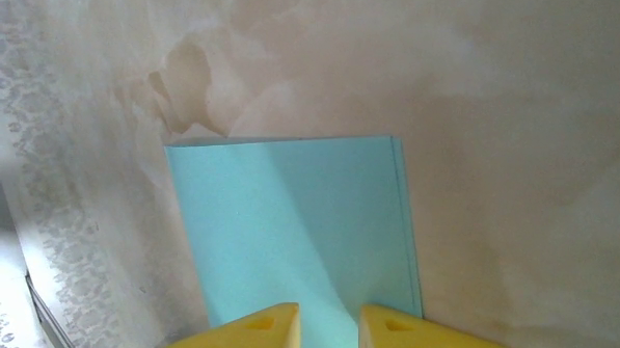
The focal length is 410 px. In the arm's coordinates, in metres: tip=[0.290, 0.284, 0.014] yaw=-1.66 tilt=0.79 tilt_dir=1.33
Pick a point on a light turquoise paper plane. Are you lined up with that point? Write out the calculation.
Light turquoise paper plane: at (301, 221)
Where the gripper would land if lowered vertically: (347, 315)
Offset right in the image ≈ -0.014 m
Offset up in the image ≈ 0.021 m
Image right, in the arm's axes = (cos(yaw), sin(yaw)) = (cos(-1.66), sin(-1.66)) = (-0.089, -0.996)
Image up, in the arm's axes = (-sin(yaw), cos(yaw)) = (0.996, -0.089)
Move = offset right × image right + offset up × image up = -0.014 × (-0.089, -0.996) + 0.021 × (0.996, -0.089) = (0.022, 0.012) m
Target = tip + move = (0.290, 0.284) + (0.022, 0.012) = (0.312, 0.296) m
Distance to move = √(0.022² + 0.012²) = 0.025 m
Lined up (within 0.02 m)? 0.025 ≥ 0.02, so no
